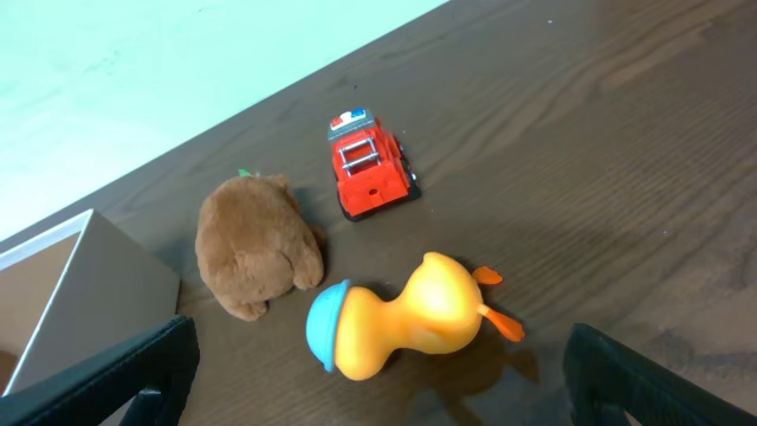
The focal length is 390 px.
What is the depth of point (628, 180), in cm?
26.0
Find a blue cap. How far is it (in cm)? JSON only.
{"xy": [323, 326], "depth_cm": 21.4}
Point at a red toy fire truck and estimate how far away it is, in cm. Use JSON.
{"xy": [369, 178], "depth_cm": 28.4}
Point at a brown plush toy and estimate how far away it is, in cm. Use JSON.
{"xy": [256, 241], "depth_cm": 26.1}
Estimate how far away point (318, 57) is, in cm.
58.0
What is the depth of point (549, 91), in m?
0.354
